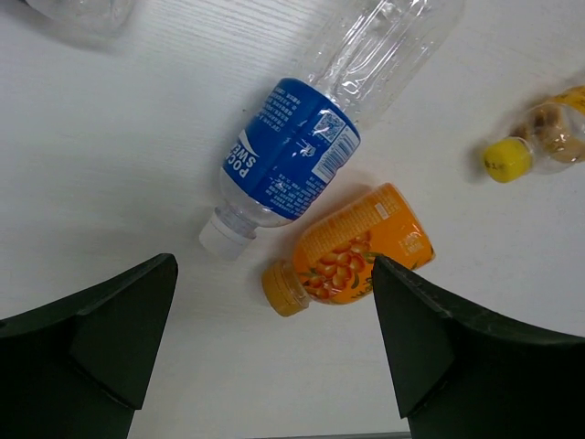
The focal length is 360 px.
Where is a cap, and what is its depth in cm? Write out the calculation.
Position in the image: (508, 157)
Edges: (499, 142), (516, 178)
Size in pixels = √((516 − 499)² + (178 − 142)²) = 40 px
Physical size ≈ 3.0 cm
Depth = focal length × physical size / size in pixels = 360 × 3.0 / 40 = 27.0 cm
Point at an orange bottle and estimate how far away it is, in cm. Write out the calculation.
Position in the image: (327, 272)
Edges: (269, 299), (416, 217)
Size in pixels = √((416 − 269)² + (299 − 217)²) = 168 px
Physical size ≈ 11.4 cm
Depth = focal length × physical size / size in pixels = 360 × 11.4 / 168 = 24.4 cm
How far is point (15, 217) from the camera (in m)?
0.23
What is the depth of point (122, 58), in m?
0.21
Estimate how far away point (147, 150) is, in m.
0.23
